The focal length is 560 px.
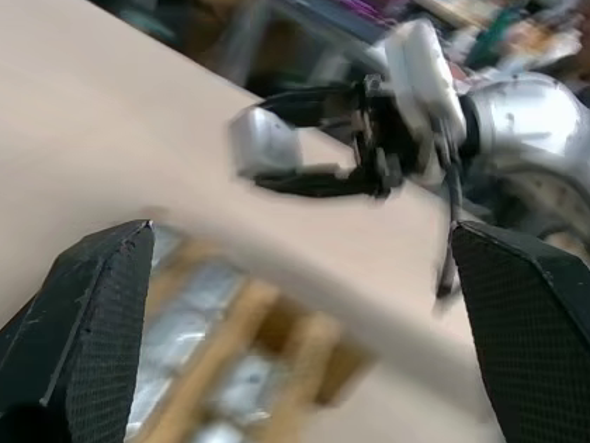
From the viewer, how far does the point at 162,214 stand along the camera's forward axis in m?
0.405

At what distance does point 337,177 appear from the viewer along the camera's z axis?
1.135 feet

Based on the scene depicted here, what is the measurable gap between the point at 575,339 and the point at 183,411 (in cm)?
19.4

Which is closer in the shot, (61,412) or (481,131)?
(61,412)

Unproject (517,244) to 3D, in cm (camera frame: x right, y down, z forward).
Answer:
(3.3, 0.3, 8.6)

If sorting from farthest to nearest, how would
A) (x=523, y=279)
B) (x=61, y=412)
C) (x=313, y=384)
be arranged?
1. (x=313, y=384)
2. (x=523, y=279)
3. (x=61, y=412)

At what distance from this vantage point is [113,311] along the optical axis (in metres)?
0.076

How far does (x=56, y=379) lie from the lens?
0.059 m

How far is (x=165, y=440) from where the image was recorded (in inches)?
8.59

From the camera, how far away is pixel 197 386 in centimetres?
24.7

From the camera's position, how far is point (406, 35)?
31.0cm

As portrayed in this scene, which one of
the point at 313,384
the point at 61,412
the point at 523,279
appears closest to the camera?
the point at 61,412

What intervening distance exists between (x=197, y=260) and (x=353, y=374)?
4.48 inches

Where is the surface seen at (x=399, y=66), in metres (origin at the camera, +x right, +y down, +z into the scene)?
(0.058, -0.087, 0.312)

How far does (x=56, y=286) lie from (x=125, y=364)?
0.062ft

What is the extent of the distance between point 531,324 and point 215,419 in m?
0.187

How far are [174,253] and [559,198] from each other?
0.786 feet

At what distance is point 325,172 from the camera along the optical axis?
0.347 metres

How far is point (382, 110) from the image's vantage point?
1.100 feet

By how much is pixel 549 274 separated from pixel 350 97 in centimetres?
28.1

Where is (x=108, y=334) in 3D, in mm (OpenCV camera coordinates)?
(-25, 15, 74)

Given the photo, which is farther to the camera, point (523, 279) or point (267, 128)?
point (267, 128)

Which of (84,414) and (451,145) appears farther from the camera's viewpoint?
(451,145)
